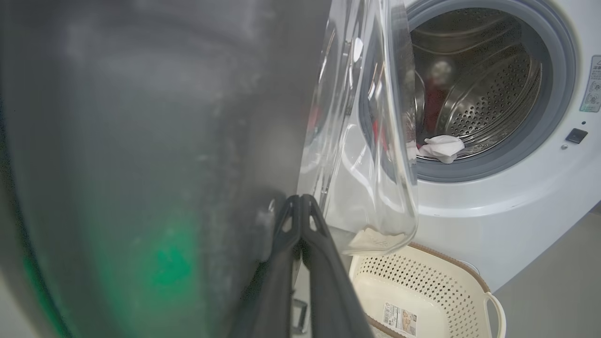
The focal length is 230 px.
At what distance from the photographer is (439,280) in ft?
1.890

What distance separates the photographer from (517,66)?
57.2cm

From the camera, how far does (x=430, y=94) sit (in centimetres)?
71.9

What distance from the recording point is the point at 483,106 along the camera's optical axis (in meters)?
0.667

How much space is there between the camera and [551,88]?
1.114 feet

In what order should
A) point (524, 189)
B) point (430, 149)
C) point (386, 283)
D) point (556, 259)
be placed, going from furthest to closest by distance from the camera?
point (556, 259)
point (386, 283)
point (430, 149)
point (524, 189)

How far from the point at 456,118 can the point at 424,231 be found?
1.360ft

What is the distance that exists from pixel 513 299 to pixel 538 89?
0.610 m

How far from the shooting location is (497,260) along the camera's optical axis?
1.681 feet

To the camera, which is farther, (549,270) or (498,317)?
(549,270)

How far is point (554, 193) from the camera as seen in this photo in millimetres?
396

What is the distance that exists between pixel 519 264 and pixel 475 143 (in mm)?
295

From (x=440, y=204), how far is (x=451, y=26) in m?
0.478

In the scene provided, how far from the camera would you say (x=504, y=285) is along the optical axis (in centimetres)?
54.1

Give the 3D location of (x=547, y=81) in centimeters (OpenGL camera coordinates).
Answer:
(39.4, 16.1, -34.3)

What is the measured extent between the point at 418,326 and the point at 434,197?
32.2cm

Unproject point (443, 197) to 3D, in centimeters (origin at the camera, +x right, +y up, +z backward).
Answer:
(31.8, -3.6, -50.9)

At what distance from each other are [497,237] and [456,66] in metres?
0.489

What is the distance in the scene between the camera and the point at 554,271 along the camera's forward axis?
0.727m

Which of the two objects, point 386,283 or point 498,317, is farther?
point 386,283

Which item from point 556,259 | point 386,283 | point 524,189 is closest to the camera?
point 524,189

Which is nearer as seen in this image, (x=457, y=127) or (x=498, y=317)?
(x=498, y=317)

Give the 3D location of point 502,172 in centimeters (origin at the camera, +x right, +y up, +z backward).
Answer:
(39.3, 1.8, -43.4)
